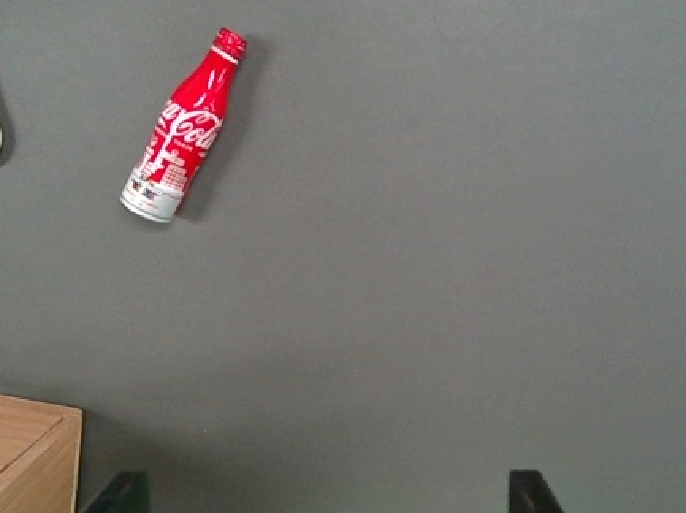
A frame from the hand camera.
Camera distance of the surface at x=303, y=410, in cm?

approximately 66.9cm

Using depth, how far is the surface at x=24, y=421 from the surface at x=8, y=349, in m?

approximately 0.084m

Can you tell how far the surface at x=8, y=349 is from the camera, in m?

approximately 0.663m

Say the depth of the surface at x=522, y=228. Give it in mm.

approximately 623mm

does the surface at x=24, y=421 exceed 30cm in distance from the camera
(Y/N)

Y

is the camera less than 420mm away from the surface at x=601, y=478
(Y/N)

N

